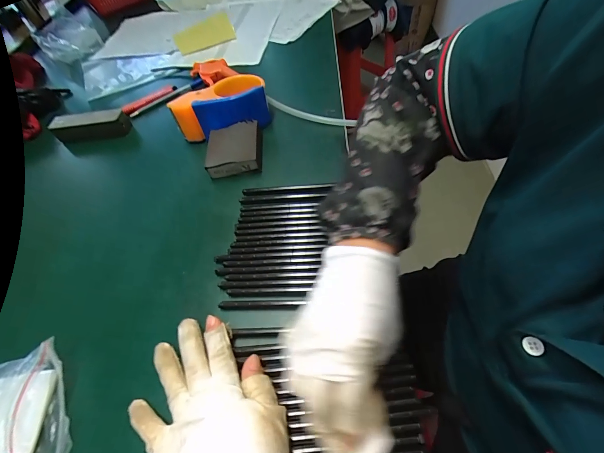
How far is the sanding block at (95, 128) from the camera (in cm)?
49.2
